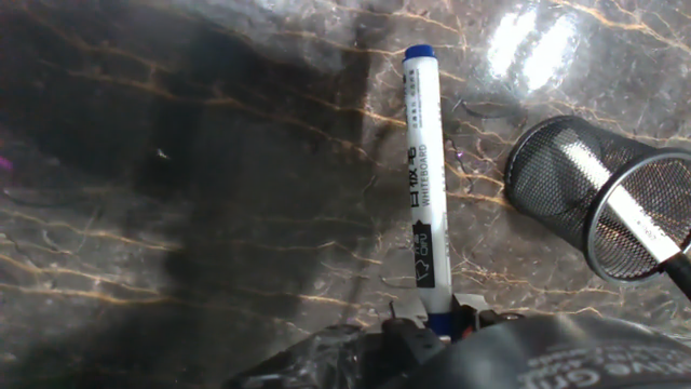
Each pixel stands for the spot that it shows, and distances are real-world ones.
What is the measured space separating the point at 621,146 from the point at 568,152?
0.139ft

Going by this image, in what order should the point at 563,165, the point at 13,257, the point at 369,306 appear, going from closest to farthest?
the point at 13,257 < the point at 563,165 < the point at 369,306

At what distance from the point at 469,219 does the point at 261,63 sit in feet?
0.631

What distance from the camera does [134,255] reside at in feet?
1.057

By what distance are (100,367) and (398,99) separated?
0.922ft

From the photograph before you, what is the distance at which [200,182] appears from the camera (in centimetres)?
31.3

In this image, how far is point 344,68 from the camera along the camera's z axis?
308mm

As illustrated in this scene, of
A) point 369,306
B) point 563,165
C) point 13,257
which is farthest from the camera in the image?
point 369,306

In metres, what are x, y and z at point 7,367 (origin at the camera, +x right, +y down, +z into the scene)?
(-0.235, 0.116, 0.331)

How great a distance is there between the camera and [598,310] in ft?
1.475

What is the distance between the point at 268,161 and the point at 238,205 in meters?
0.037

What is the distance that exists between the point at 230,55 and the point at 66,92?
9.3 centimetres

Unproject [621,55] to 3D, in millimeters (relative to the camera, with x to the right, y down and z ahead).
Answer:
(193, -102, 353)

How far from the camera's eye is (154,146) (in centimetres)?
29.8

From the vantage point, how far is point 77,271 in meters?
0.317

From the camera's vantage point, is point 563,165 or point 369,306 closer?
point 563,165

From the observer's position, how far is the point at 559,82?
349mm

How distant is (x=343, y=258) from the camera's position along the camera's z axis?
1.187ft

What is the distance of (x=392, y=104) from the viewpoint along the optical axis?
325 mm

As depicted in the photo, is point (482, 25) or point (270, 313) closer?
point (482, 25)

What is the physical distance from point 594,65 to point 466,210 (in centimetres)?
13.6

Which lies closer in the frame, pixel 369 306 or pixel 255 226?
pixel 255 226

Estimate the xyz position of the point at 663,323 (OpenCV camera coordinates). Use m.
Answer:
(0.303, 0.123, 0.478)
